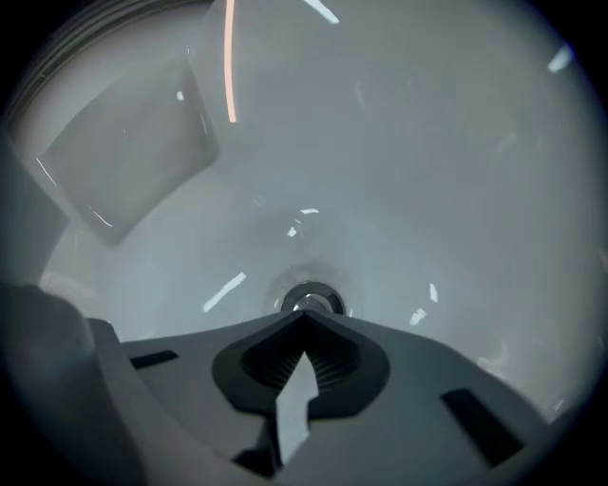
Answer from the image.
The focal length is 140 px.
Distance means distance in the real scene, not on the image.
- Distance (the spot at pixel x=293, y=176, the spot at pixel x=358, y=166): 0.173 m.
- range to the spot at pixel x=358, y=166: 0.341 m.
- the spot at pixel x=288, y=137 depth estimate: 0.347 m.
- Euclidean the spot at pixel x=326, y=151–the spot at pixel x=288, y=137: 0.113 m.
